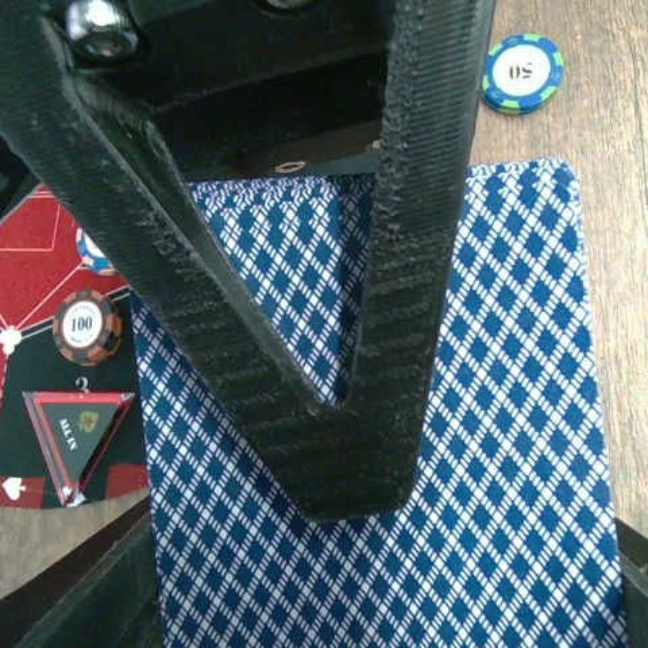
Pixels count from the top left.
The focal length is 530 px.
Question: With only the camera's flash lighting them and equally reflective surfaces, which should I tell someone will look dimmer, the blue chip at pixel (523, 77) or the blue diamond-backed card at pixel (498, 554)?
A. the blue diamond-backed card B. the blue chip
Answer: B.

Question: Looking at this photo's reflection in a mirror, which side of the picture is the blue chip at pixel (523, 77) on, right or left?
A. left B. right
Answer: A.

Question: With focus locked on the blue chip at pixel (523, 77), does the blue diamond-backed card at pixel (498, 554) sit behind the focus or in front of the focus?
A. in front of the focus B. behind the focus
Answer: A.

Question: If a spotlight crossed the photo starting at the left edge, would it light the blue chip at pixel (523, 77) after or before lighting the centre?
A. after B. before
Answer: A.

